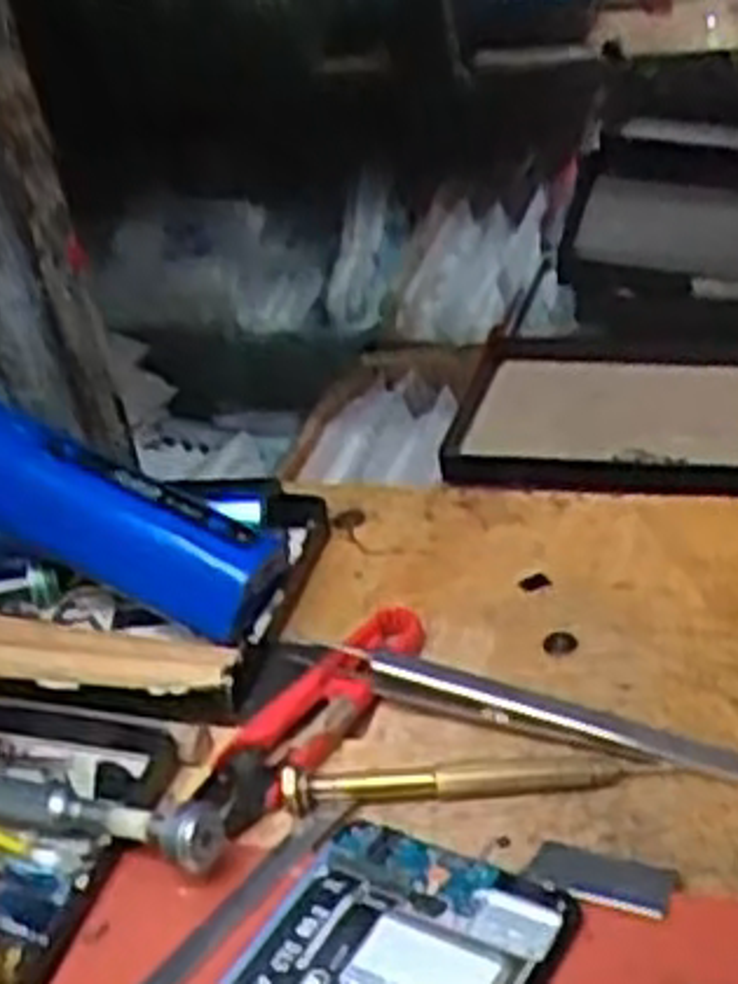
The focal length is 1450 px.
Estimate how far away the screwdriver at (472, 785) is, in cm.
41.0
